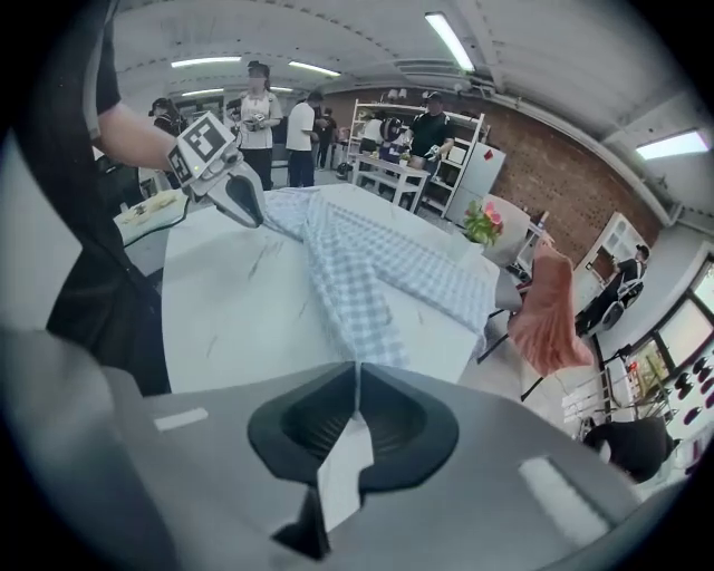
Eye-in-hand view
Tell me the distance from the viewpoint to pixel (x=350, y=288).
about 0.27m
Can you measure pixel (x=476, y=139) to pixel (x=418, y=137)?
about 1.44m
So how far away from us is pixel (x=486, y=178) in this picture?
about 2.16m
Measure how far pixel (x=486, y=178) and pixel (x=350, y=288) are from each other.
about 3.31m
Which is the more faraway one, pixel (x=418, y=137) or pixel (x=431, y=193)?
pixel (x=431, y=193)
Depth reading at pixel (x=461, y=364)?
about 0.20m
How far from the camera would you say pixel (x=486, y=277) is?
about 0.37m
